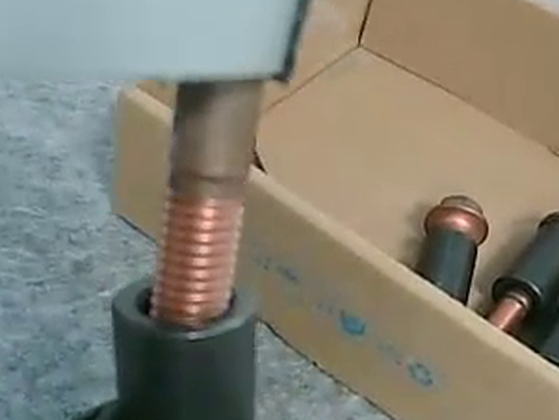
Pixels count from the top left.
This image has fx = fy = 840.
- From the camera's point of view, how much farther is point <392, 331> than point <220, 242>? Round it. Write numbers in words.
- five inches
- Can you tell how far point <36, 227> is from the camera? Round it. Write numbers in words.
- eleven inches
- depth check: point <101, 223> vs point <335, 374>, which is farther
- point <101, 223>
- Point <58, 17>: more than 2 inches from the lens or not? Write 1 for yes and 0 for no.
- 1
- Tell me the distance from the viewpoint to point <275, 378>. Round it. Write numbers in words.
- ten inches
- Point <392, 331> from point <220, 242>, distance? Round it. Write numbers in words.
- five inches
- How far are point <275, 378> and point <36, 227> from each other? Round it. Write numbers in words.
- four inches
